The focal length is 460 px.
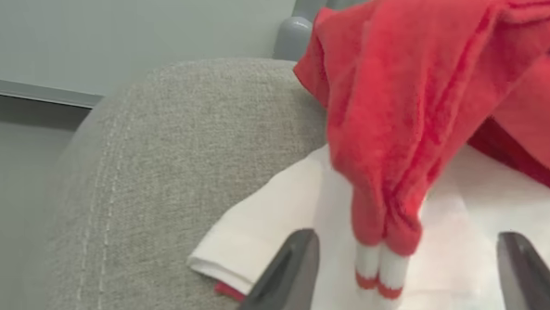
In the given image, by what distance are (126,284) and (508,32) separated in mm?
139

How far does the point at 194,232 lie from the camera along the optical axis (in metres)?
0.17

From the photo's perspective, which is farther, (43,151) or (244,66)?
(43,151)

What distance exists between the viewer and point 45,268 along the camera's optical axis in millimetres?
188

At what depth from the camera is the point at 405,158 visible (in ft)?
0.26

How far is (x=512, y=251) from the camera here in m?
0.09

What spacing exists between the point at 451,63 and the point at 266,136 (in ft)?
0.45

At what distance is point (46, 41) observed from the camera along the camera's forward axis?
53.6cm

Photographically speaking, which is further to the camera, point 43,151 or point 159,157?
point 43,151

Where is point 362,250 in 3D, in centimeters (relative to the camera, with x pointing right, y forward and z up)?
(1.8, 9.2, -2.0)

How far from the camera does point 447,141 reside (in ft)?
0.28

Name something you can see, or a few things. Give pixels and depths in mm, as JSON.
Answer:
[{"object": "seat", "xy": [75, 291], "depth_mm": 168}, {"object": "jersey", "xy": [502, 87], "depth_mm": 85}]

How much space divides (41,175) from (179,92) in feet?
1.36

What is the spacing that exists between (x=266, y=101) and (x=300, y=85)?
24mm

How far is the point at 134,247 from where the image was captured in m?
0.17

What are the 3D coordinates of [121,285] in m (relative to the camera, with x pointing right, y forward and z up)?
(-0.050, 0.162, -0.044)

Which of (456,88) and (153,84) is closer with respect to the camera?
(456,88)

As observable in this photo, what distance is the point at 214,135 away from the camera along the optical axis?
0.685 ft
